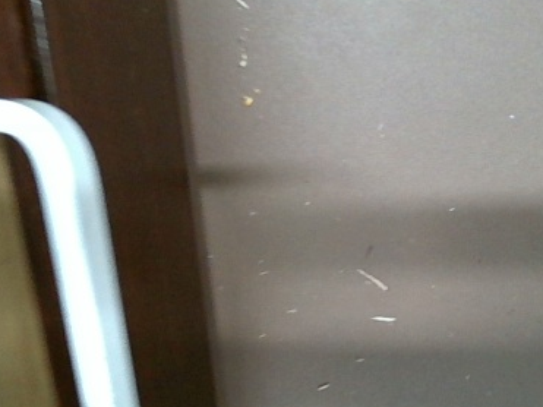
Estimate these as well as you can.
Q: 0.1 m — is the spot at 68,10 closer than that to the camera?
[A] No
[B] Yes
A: A
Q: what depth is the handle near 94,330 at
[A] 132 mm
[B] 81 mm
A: A
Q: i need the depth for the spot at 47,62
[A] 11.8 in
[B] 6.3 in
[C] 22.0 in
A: B
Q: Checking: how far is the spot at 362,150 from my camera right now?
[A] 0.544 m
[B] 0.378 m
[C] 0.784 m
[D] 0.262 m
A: D
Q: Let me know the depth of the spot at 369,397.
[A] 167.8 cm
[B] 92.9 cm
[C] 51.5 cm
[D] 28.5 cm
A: D
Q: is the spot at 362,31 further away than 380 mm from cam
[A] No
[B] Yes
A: A
